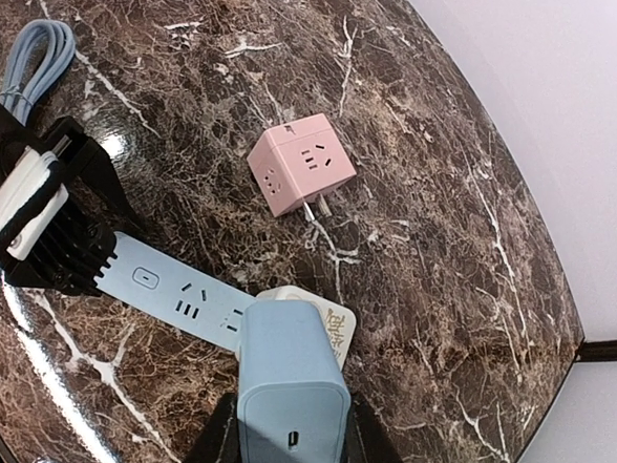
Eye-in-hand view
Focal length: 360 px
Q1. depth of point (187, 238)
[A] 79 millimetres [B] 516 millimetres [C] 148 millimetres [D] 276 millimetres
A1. D

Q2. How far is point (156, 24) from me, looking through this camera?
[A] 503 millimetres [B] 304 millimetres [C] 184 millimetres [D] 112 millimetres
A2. B

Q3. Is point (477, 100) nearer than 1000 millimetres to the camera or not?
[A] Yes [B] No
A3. A

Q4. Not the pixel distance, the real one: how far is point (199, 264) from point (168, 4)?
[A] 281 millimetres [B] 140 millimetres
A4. A

